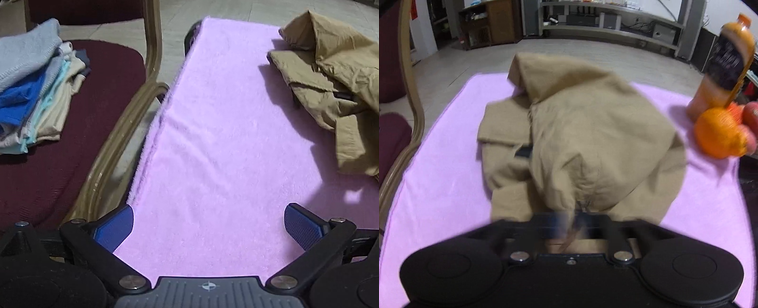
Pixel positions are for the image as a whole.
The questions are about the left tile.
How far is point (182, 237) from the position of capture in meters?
0.28

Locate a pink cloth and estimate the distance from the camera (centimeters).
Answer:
[226, 150], 34.7 centimeters

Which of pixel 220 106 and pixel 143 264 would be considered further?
pixel 220 106

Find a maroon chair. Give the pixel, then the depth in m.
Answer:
[97, 80], 0.383 m

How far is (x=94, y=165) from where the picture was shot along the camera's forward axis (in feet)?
1.05

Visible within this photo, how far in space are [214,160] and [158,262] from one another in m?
0.15

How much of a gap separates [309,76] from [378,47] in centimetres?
19.6

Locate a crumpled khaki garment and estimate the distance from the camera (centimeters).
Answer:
(348,94), 32.0 centimeters

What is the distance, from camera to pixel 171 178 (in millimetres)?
328

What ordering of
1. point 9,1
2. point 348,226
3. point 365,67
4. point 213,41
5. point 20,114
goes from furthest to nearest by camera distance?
point 9,1, point 213,41, point 365,67, point 20,114, point 348,226

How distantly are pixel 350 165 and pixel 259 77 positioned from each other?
0.753ft

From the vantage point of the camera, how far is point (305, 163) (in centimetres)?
32.6

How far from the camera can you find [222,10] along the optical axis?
144.1 cm

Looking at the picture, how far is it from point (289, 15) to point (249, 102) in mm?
1388

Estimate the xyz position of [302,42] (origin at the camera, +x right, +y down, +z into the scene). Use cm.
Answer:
(20.9, -21.0, 42.3)

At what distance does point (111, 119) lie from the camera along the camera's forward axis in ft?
1.17

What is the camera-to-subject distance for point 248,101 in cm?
40.1

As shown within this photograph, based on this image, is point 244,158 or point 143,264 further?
point 244,158

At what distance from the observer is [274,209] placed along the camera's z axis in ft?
0.96

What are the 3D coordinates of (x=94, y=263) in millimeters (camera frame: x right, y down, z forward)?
(-29, 34, 71)
